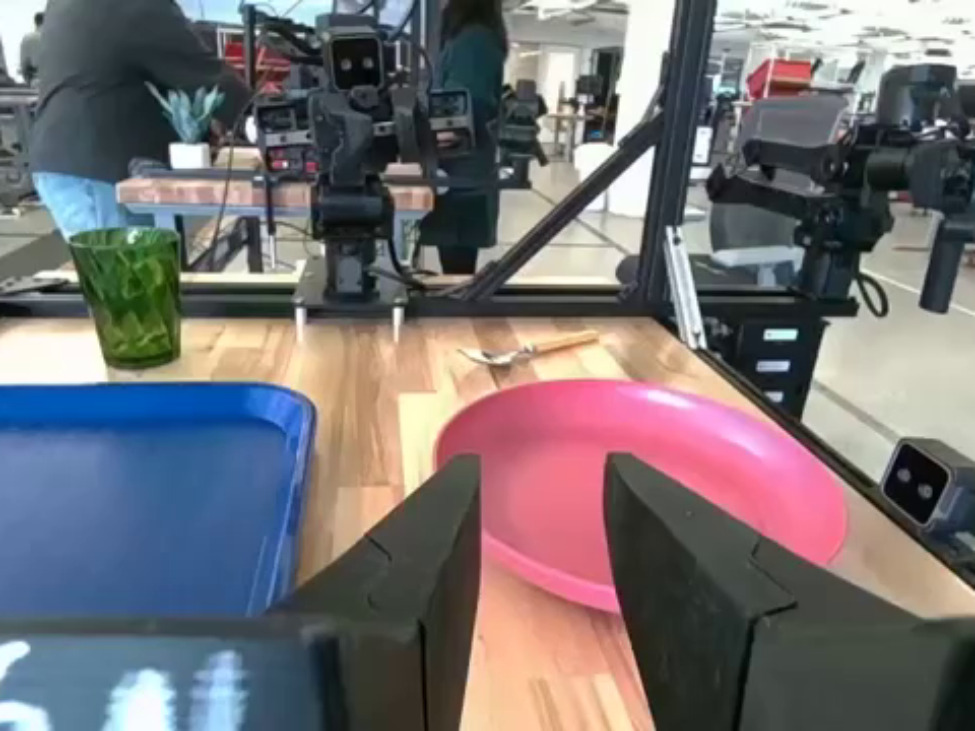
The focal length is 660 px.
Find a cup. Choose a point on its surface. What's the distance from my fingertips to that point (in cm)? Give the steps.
Where the fingertips would meet: at (551, 486), depth ≈ 11.0 cm
Cup: at (126, 256), depth ≈ 56.5 cm
Ahead = object depth - fingertip depth = 56.5 - 11.0 = 45.5 cm
Right of the fingertips ≈ -32.4 cm
Down from the fingertips ≈ -11.8 cm
Distance = sqrt(ahead^2 + right^2 + down^2) = sqrt(45.5^2 + (-32.4)^2 + (-11.8)^2) = 57.1 cm
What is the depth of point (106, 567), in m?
0.350
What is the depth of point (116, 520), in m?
0.387
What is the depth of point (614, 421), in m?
0.516
